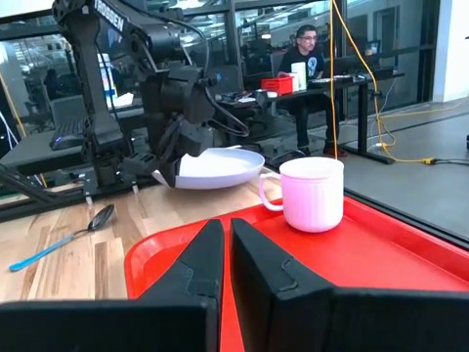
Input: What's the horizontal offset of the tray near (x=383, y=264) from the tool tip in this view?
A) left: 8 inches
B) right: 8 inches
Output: B)
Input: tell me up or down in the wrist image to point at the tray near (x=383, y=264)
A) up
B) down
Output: B)
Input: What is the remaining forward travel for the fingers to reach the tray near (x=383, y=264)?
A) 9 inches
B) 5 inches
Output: A)
